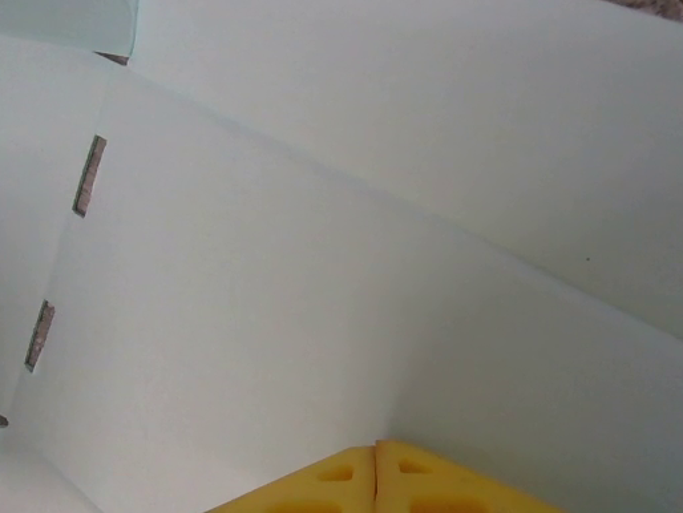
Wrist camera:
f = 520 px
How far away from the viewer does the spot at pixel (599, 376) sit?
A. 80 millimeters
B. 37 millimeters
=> A. 80 millimeters
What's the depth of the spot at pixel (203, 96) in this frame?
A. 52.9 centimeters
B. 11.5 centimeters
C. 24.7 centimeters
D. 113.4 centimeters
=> B. 11.5 centimeters
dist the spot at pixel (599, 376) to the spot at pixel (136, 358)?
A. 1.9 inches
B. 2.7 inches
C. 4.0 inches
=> C. 4.0 inches
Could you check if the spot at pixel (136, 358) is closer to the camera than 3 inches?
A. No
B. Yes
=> A. No
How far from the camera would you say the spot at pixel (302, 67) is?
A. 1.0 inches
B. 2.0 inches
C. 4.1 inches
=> C. 4.1 inches
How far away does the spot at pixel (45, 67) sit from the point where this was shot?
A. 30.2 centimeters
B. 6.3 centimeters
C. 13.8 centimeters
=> C. 13.8 centimeters
